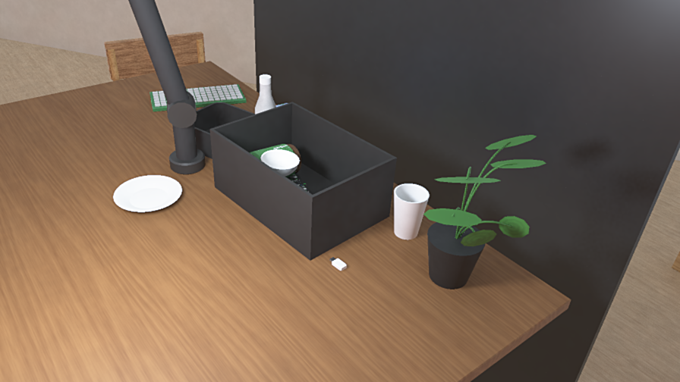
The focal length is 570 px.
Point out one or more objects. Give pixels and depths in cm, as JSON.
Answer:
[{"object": "plate", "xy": [147, 193], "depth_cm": 144.2}, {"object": "bowl", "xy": [281, 161], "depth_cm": 142.0}, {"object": "keyboard", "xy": [203, 96], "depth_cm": 190.6}, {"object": "cup", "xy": [409, 211], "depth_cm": 129.0}]

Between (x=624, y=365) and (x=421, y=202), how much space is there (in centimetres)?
143.7

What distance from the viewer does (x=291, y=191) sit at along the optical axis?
1.224m

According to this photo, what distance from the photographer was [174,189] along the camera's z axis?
1.447 m

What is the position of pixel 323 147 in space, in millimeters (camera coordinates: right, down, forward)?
(-43, -115, 1506)

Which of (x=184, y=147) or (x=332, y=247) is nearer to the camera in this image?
(x=332, y=247)

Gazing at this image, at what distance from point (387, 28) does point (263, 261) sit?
0.825 m

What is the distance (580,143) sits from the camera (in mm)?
1307

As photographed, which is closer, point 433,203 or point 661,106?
point 661,106

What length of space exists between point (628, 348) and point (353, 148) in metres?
1.573

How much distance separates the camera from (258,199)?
1.342 metres

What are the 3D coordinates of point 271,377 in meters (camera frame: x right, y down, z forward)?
(-0.120, 0.328, 1.003)

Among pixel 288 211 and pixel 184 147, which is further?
pixel 184 147

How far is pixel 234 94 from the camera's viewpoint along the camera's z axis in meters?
1.930

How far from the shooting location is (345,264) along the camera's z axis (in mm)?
1248

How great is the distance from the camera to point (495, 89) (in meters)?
1.446

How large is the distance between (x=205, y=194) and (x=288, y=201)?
1.028 ft

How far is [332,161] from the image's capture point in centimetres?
150.0
